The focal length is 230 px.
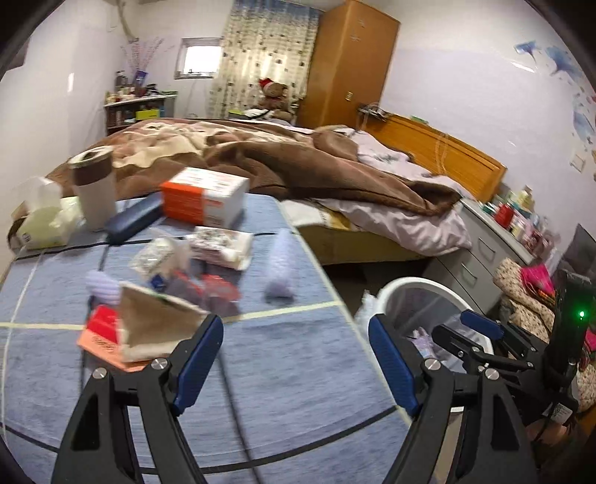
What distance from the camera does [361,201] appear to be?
27.76 inches

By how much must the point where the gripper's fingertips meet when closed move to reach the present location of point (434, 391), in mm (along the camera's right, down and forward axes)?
(47, 10, -74)

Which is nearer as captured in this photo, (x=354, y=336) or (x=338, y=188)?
(x=354, y=336)

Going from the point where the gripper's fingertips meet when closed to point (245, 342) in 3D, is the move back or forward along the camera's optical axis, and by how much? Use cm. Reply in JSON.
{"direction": "forward", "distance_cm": 9.2}

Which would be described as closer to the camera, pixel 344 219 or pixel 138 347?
pixel 138 347

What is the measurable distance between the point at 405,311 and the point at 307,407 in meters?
0.287

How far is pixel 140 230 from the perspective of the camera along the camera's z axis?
315mm

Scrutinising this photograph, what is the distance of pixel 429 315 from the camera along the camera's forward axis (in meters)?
0.374

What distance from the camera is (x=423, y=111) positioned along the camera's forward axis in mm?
1300

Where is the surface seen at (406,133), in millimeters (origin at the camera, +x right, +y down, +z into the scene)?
(842, -928, 1393)

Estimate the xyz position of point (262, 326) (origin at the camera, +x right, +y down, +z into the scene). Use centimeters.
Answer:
(-3.5, 7.6, 24.1)

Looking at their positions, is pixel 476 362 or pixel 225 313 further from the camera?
pixel 225 313

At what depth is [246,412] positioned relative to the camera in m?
0.167

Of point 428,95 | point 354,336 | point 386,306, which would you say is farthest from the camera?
point 428,95

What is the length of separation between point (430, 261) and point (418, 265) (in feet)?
0.357

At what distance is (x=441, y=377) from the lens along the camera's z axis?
0.203 ft

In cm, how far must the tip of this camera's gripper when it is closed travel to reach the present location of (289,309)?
13.8

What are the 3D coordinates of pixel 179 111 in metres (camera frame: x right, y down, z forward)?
(-1.290, -1.623, 1.947)

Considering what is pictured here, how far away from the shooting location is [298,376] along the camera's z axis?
0.205m

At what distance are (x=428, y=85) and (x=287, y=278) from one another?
193.8 cm

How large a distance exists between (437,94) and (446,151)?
1.842ft

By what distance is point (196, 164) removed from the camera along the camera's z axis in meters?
0.631

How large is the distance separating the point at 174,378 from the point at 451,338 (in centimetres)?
19.7

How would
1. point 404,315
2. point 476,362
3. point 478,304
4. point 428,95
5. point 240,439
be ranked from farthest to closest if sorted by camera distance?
point 428,95 > point 478,304 > point 404,315 > point 240,439 > point 476,362

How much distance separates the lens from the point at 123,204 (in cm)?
35.4

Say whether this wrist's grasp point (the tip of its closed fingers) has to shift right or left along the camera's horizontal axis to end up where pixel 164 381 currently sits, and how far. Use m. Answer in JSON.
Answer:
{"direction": "left", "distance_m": 0.047}

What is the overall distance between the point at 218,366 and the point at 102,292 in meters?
0.158
